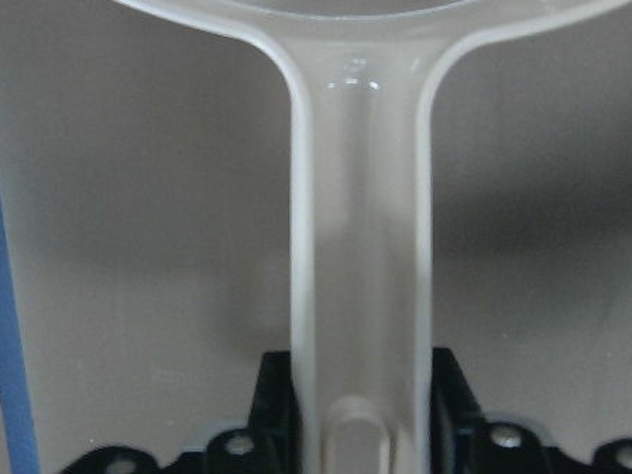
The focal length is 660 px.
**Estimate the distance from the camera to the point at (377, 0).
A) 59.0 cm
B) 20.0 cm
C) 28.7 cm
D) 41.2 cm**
B) 20.0 cm

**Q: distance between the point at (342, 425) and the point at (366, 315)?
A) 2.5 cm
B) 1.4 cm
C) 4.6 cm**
A) 2.5 cm

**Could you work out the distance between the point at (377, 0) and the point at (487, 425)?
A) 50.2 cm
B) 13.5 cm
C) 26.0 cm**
B) 13.5 cm

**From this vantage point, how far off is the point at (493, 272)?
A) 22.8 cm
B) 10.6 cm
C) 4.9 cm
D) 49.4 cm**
A) 22.8 cm

